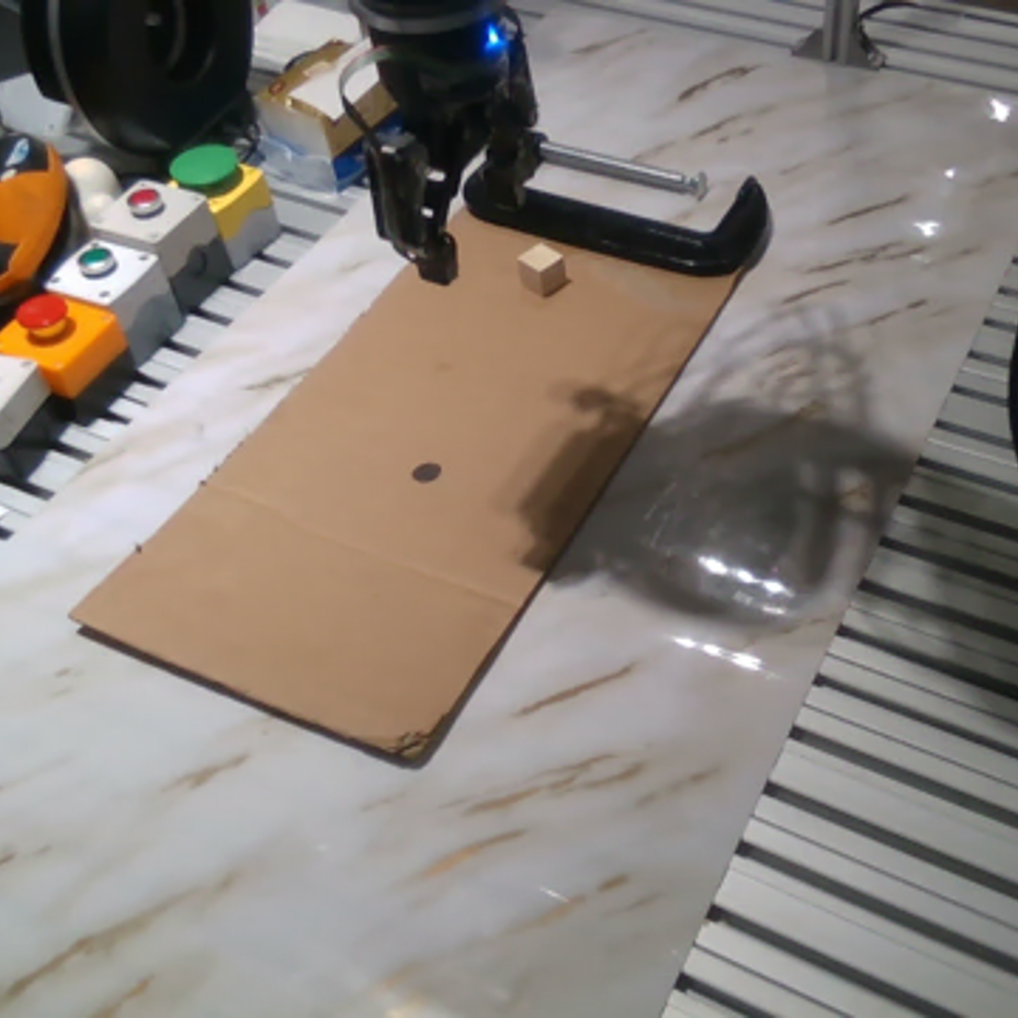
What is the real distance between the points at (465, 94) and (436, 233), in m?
0.087
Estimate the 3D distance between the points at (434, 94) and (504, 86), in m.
0.105
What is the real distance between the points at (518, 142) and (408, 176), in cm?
12.0
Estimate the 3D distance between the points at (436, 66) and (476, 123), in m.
0.072
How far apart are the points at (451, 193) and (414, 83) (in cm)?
7.1
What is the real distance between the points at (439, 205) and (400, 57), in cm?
9.1
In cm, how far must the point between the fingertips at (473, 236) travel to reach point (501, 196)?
4.3
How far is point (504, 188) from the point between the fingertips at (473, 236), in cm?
4.4
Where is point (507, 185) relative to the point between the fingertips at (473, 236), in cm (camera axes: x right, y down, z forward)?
2.1, -3.7, 1.4
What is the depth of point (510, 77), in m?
0.809
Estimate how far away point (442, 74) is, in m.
0.720
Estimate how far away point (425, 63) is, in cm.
71.5
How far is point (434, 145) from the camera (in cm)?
75.4
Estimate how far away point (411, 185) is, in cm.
74.3
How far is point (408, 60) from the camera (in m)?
0.716
